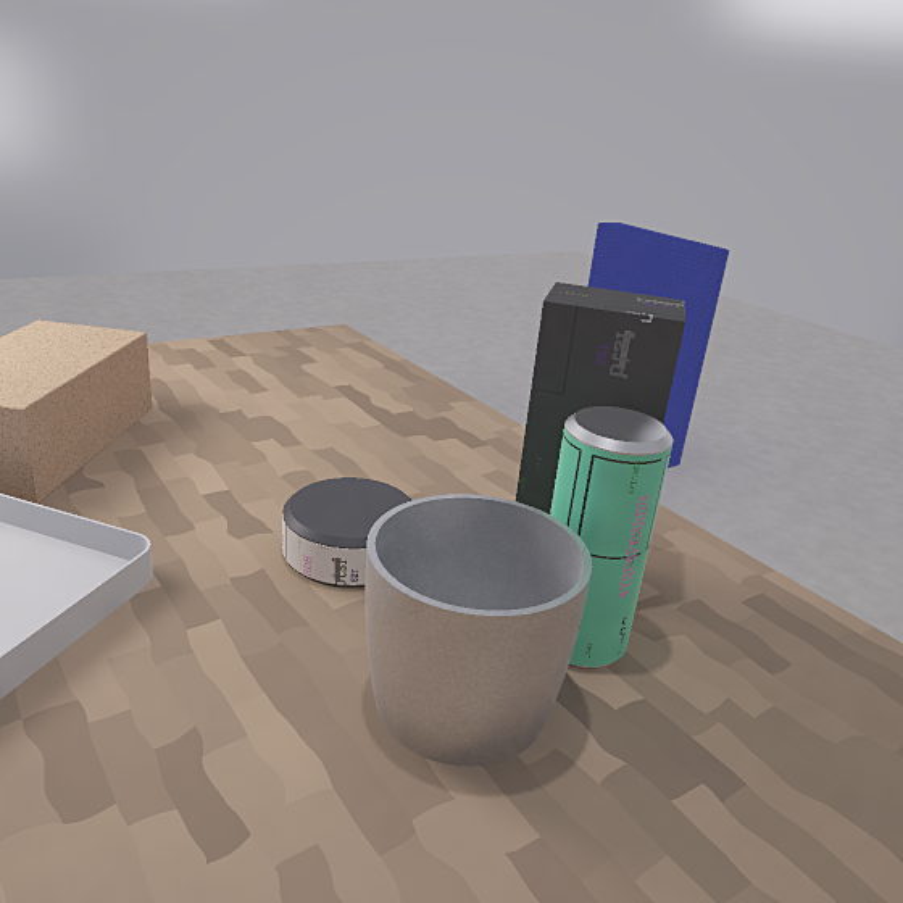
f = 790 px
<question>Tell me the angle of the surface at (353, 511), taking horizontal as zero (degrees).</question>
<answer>around 0°</answer>
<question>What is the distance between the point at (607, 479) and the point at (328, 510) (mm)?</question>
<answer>around 187 mm</answer>
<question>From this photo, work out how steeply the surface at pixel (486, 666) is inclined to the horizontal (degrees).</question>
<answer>around 88°</answer>
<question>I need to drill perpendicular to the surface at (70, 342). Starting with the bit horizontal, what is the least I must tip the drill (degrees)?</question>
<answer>around 90°</answer>
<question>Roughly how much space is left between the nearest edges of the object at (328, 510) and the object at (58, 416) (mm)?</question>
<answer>around 172 mm</answer>
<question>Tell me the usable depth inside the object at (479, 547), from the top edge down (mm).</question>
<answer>around 86 mm</answer>
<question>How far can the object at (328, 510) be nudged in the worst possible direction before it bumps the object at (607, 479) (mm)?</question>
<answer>around 86 mm</answer>
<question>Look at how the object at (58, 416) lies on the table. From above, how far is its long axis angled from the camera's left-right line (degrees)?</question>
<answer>around 85°</answer>
